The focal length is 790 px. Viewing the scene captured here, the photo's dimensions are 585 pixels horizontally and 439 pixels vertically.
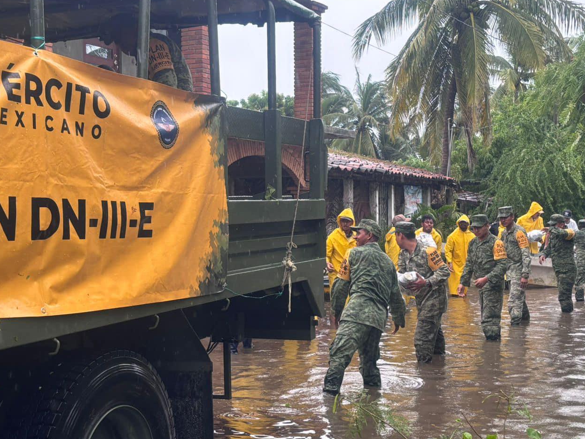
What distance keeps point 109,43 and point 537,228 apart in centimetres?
1400

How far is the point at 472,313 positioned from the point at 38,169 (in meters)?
12.6

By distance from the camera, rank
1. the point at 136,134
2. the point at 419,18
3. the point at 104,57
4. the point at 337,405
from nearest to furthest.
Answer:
the point at 136,134 → the point at 337,405 → the point at 104,57 → the point at 419,18

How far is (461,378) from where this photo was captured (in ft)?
28.2

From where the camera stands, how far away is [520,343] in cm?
1105

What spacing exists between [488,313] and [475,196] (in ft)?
64.7

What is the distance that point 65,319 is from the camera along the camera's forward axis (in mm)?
3100

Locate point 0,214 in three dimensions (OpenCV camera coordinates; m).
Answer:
(-1.03, -0.02, 2.79)

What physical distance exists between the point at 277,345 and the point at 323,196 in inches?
213

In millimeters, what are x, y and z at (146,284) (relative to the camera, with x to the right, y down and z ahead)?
(-664, 296, 3606)

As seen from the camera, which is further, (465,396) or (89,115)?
(465,396)

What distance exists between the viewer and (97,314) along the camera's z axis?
3317 mm

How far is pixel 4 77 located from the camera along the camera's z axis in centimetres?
285

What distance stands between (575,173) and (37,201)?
2425 centimetres

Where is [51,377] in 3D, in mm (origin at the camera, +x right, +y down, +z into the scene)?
(-1036, 677, 3405)

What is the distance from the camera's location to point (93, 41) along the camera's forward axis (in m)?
9.78

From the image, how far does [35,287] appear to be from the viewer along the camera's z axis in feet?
9.67

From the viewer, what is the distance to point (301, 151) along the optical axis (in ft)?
18.8

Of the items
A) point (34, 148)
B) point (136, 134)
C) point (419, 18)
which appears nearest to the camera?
point (34, 148)

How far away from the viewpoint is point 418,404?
7.42 meters

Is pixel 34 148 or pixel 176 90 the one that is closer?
pixel 34 148

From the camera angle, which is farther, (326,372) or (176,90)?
(326,372)

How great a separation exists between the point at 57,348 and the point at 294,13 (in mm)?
3244
